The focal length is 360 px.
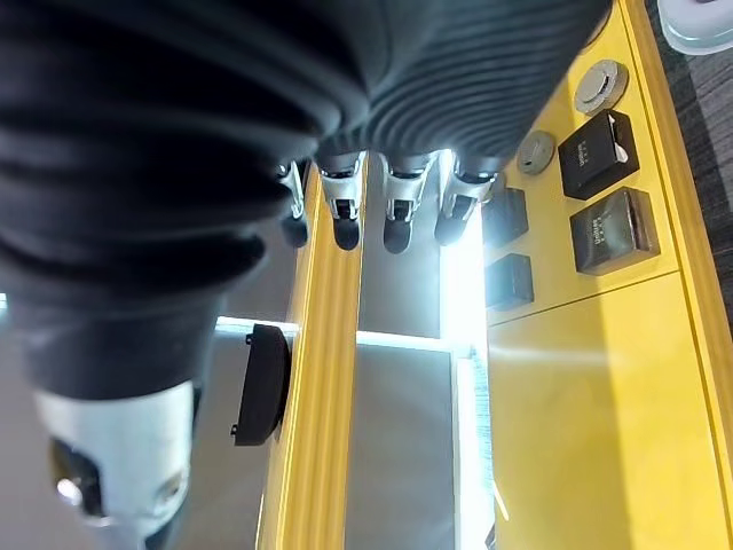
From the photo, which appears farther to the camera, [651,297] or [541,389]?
[541,389]

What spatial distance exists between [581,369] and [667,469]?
169 mm

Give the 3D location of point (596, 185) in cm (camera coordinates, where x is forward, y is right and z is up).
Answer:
(55.5, 38.3, 16.5)

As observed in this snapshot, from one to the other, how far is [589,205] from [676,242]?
12.4 centimetres

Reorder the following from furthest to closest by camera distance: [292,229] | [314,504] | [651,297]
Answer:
[651,297]
[314,504]
[292,229]

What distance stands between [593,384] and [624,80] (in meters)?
0.466

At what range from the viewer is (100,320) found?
6.3 centimetres

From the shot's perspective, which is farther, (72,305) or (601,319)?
(601,319)

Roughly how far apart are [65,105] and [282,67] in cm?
3.0

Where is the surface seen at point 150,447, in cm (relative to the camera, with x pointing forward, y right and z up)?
(7.8, -4.2, -3.3)

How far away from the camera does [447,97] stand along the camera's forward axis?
78 millimetres

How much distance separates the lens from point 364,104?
74 mm

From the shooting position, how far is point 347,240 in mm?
162

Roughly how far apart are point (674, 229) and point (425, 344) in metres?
0.648

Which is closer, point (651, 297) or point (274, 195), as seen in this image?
point (274, 195)

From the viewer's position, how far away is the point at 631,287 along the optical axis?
51.6 cm

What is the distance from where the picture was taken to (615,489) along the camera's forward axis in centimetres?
50.2

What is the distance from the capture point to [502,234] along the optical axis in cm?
78.4

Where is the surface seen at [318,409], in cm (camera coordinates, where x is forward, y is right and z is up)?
(30.5, -2.4, -9.9)

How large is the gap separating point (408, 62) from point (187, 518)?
1.075m

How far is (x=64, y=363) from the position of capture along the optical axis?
6.6 centimetres

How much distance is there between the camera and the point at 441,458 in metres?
0.984

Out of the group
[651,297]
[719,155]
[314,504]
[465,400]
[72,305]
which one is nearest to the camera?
[72,305]
